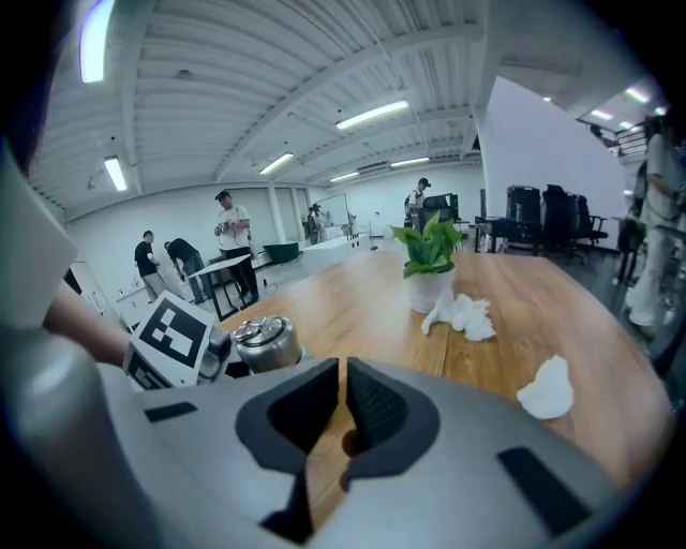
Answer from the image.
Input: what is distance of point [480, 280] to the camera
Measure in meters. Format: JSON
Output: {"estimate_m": 0.38}
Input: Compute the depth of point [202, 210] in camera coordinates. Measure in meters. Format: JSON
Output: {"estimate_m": 2.92}
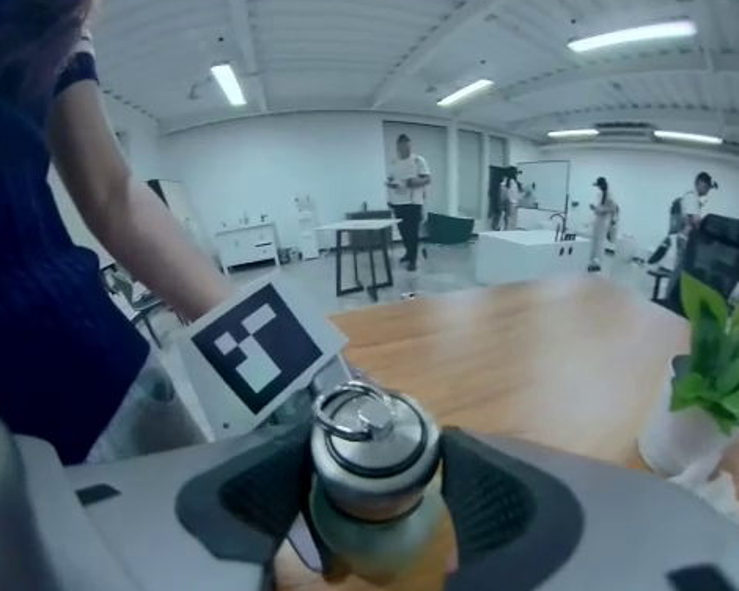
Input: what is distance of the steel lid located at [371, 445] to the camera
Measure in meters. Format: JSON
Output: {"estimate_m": 0.08}
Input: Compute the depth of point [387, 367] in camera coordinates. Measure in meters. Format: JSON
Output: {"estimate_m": 0.31}
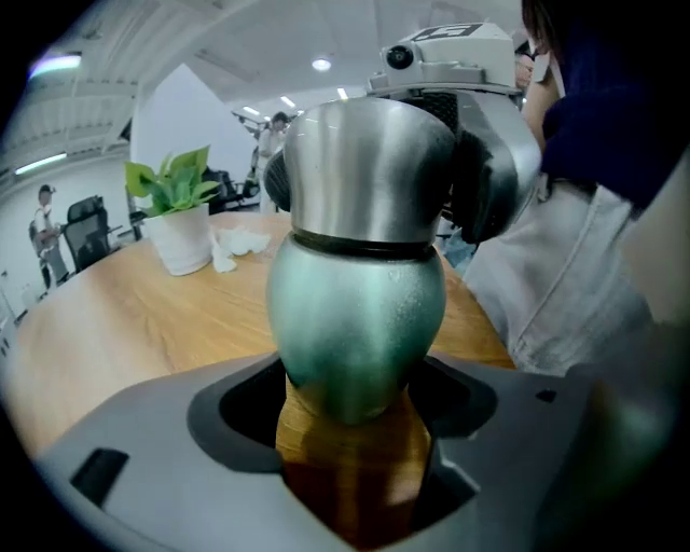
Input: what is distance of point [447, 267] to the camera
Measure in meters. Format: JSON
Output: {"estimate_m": 0.27}
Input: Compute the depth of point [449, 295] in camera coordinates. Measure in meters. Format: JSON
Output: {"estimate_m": 0.20}
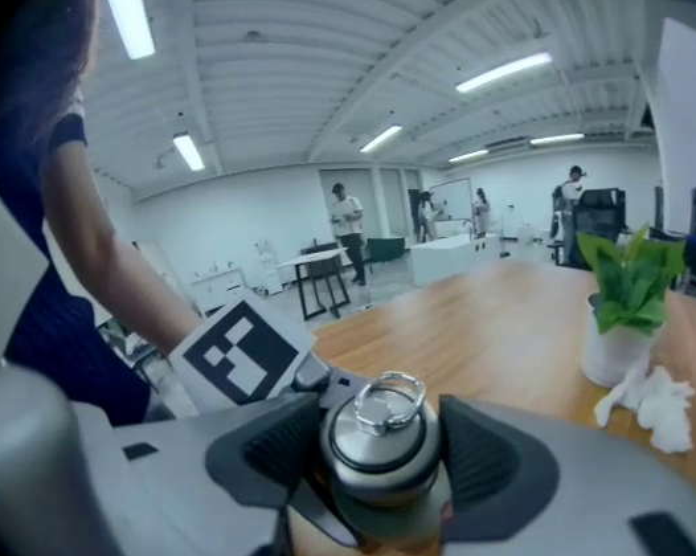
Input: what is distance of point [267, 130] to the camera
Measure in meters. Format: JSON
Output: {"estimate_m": 2.88}
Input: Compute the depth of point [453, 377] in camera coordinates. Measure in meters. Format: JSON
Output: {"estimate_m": 0.22}
